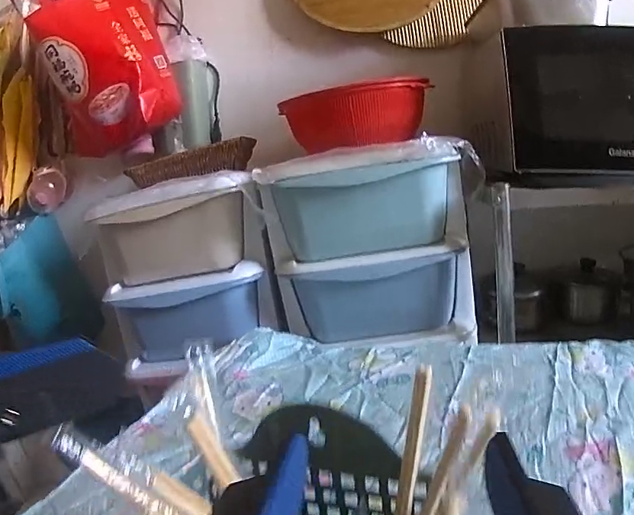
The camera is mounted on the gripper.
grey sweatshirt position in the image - no grey sweatshirt visible
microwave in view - yes
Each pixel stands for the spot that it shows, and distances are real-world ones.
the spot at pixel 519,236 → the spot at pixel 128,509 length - 1022 millimeters
